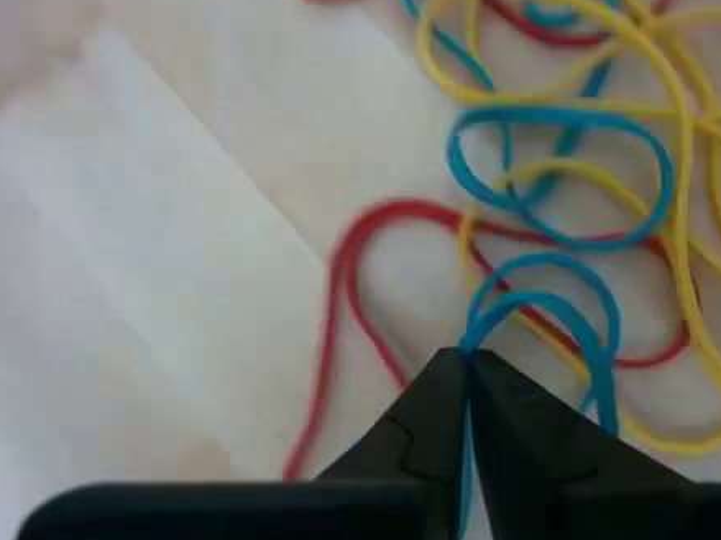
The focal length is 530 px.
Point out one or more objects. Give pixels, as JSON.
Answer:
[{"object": "blue rubber band", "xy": [547, 307]}]

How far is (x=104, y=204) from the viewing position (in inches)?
5.07

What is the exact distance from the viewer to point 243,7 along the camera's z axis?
0.428 feet

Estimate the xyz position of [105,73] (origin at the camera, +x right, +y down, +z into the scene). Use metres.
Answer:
(-0.060, -0.047, 0.133)

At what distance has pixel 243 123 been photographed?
4.98 inches

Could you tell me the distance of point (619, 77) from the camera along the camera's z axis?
11.4cm

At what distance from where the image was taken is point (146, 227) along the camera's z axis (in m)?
0.127

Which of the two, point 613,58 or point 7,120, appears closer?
point 613,58

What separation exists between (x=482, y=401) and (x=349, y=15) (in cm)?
9.4

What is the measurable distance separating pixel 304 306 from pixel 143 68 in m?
0.069

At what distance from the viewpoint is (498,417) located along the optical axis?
0.251 feet

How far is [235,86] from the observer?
128 mm

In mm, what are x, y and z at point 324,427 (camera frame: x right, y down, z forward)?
(-7, 34, 114)

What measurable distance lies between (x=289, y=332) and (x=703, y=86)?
0.106 m

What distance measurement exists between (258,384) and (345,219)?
0.041 meters

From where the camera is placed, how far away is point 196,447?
0.118 metres
